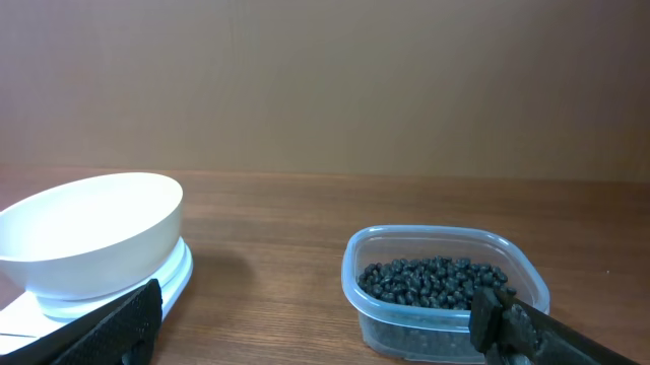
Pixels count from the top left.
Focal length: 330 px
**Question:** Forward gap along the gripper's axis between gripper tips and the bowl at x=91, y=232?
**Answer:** 24.7 centimeters.

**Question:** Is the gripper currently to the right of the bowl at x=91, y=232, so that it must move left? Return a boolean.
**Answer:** True

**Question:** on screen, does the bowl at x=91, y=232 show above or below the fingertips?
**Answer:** Above.

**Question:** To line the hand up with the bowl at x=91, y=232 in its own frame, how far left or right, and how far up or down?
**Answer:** Left by 26.9 centimeters / down by 14.0 centimeters.

